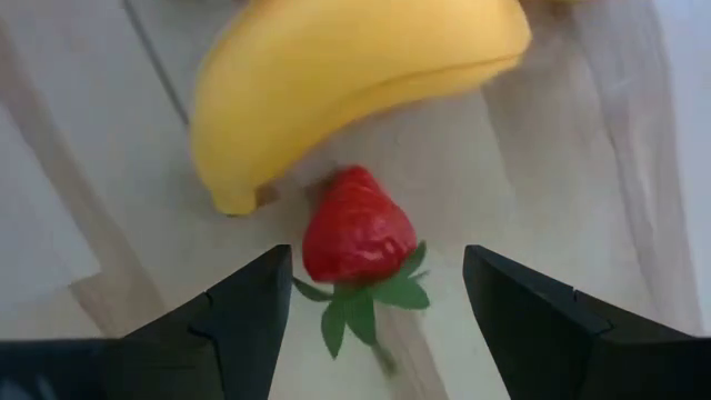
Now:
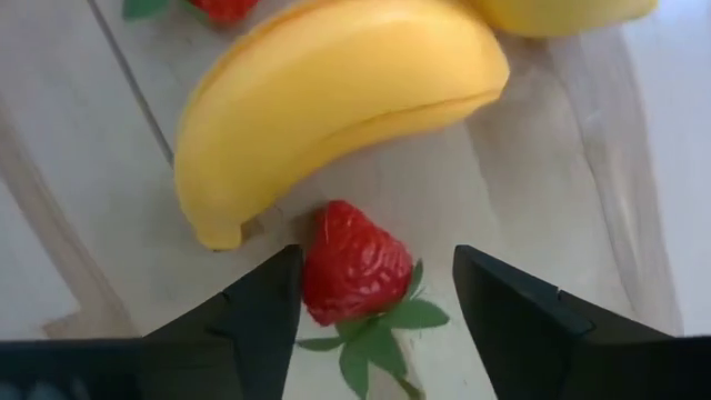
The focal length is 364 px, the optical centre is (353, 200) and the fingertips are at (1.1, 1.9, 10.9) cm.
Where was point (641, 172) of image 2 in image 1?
[665, 145]
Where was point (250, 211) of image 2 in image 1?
[264, 176]
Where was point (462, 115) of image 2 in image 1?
[479, 80]
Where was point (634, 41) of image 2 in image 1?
[663, 9]
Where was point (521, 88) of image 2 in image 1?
[542, 58]
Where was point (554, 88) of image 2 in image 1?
[577, 57]
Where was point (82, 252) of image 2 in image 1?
[104, 216]
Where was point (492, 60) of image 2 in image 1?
[512, 22]
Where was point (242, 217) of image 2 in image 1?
[256, 182]
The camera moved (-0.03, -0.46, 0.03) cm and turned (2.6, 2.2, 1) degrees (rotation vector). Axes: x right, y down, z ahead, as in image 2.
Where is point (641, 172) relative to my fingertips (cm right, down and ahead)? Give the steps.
In image 1: (665, 145)
Lens distortion: small
With the camera's turn undone = (665, 145) rotated by (-2.6, -2.2, -1) degrees = (639, 158)
Disparity in y = 158 - 172 = -14 px
Pixels from centre = 158 - 200 = -42 px
Depth = (focal length * move down - pixels from centre * move ahead) / disparity = (364 * (-0.46) - (-42) * 0.03) / (-14) = (-167.44 - (-1.26)) / (-14) = -166.18 / (-14) = 11.9 cm
Right of the camera: about 9.6 cm
Down from the camera: about -0.9 cm
From the fingertips = (right, down, depth) - fingertips = (9.6, -0.9, 11.9) - (1.1, 1.9, 10.9) = (8.5, -2.8, 1.0) cm
Between the fingers? no
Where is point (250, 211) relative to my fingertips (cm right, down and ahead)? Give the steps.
In image 1: (264, 176)
Lens distortion: small
With the camera's turn undone = (264, 176) rotated by (-2.6, -2.2, -1) degrees = (249, 194)
Disparity in y = 194 - 211 = -17 px
Pixels from centre = 194 - 200 = -6 px
Depth = (focal length * move down - pixels from centre * move ahead) / disparity = (364 * (-0.46) - (-6) * 0.03) / (-17) = (-167.44 - (-0.18)) / (-17) = -167.26 / (-17) = 9.8 cm
Right of the camera = (x - centre x) * depth / focal length = (250 - 353) * 9.8 / 364 = -2.8 cm
Down from the camera = (y - centre y) * depth / focal length = (211 - 200) * 9.8 / 364 = 0.3 cm
From the fingertips = (right, down, depth) - fingertips = (-2.8, 0.3, 9.8) - (1.1, 1.9, 10.9) = (-3.9, -1.6, -1.1) cm
Between the fingers? no
